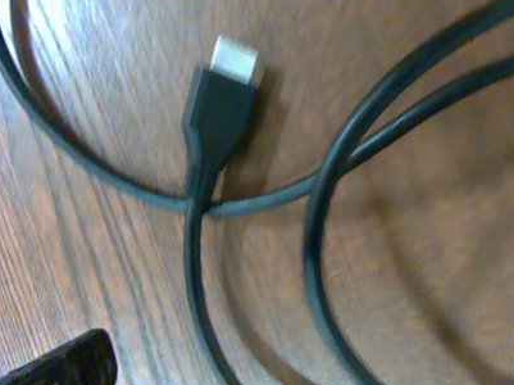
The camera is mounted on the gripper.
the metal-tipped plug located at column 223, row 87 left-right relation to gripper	Left.
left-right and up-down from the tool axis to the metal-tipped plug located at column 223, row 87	31 mm to the left / 48 mm up.
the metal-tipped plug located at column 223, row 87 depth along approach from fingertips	64 mm.
